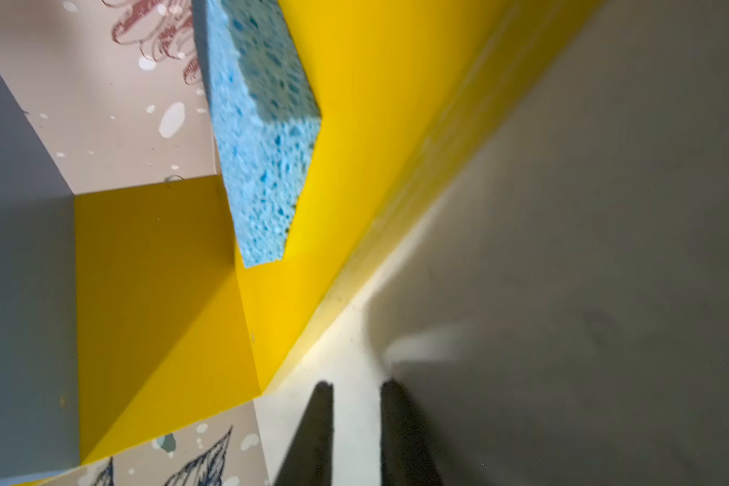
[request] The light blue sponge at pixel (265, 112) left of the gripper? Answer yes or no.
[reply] Yes
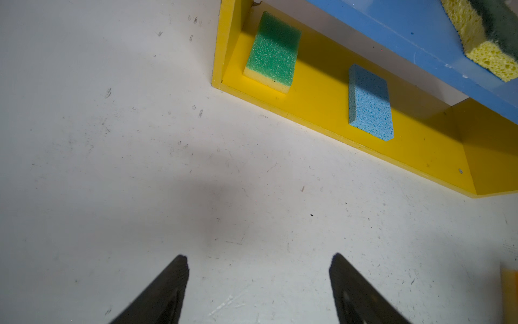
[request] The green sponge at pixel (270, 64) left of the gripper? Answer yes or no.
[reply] No
